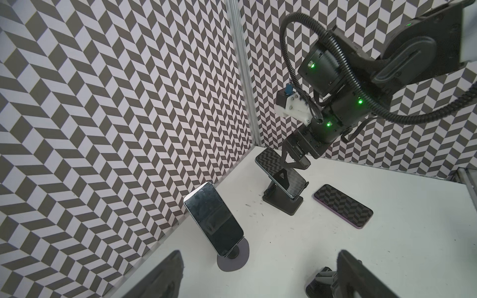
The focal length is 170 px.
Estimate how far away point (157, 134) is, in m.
0.458
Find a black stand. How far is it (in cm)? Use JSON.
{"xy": [282, 204], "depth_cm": 51.0}
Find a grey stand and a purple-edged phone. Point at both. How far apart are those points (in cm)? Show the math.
Grey stand: at (235, 260), depth ≈ 40.8 cm
Purple-edged phone: at (343, 206), depth ≈ 46.5 cm
Difference in the image plane ≈ 31.2 cm
Depth difference = 46.5 - 40.8 = 5.7 cm
Straight-line distance = sqrt(difference in the image plane^2 + depth difference^2) = sqrt(31.2^2 + 5.7^2) = 31.7 cm
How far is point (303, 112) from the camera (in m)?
0.321
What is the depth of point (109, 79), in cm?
35.1
